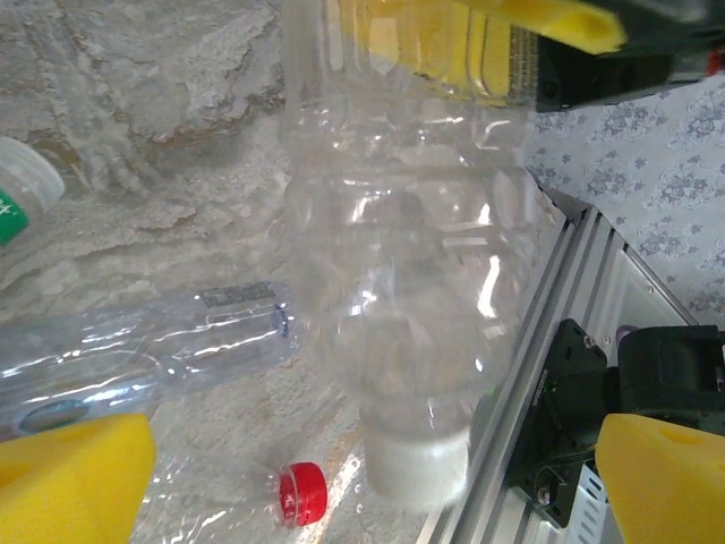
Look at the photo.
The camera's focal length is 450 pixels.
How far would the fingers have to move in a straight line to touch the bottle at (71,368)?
about 22.2 centimeters

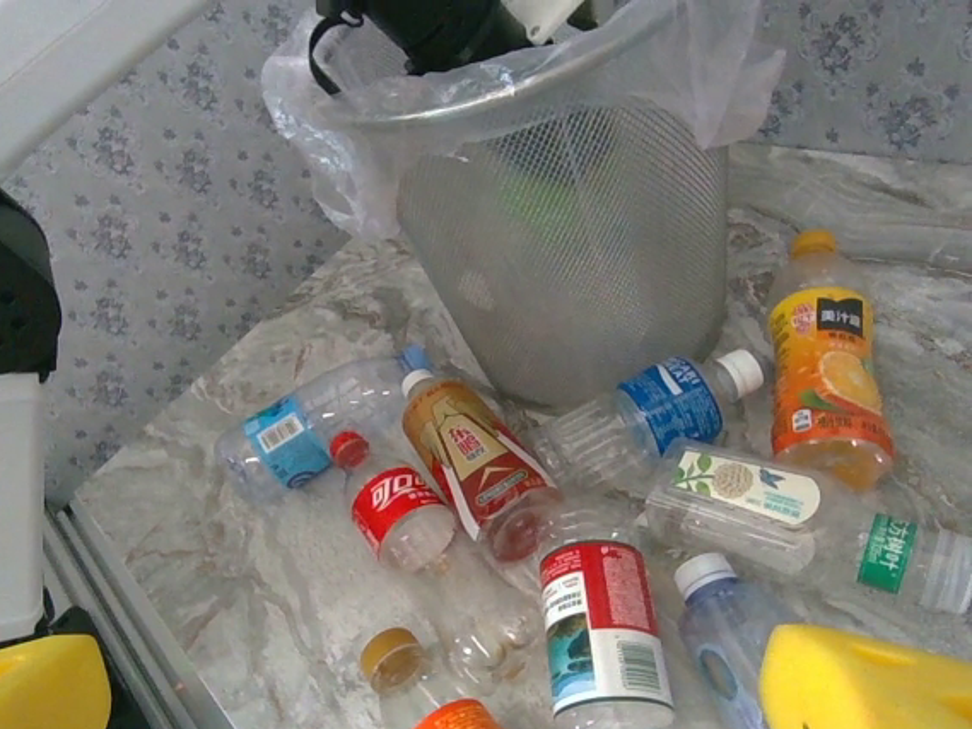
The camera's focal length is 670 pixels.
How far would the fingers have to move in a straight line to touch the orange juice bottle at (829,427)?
about 36.7 centimeters

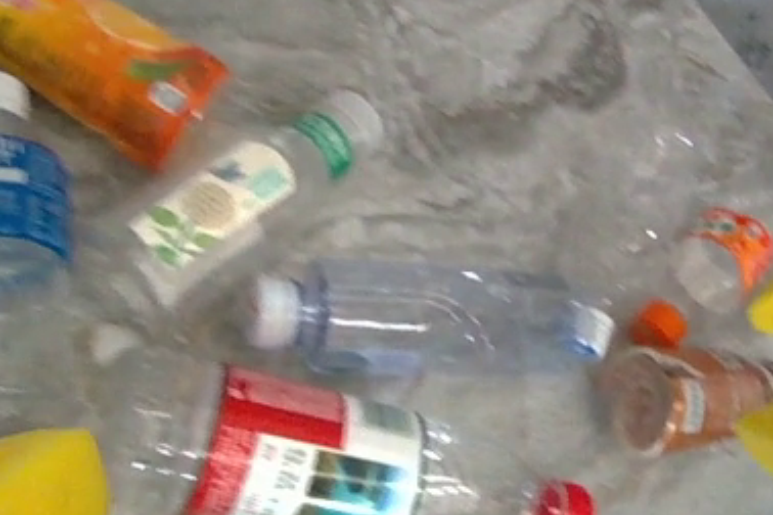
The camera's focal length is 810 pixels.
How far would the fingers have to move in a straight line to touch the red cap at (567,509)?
about 31.7 centimeters

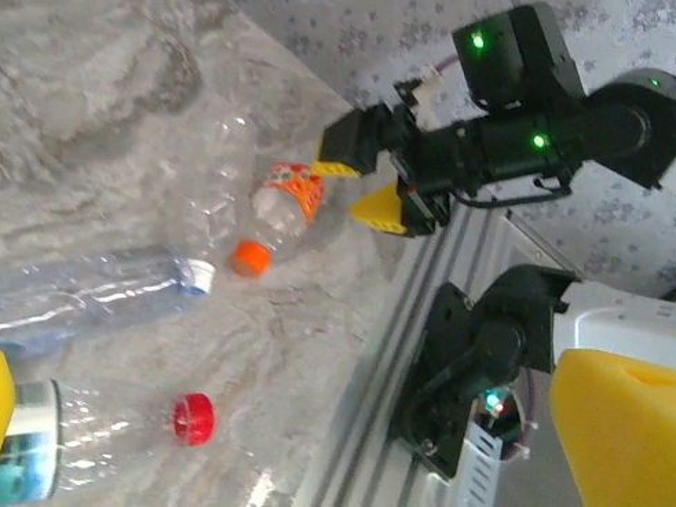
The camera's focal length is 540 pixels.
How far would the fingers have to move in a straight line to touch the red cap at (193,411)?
about 28.6 centimeters

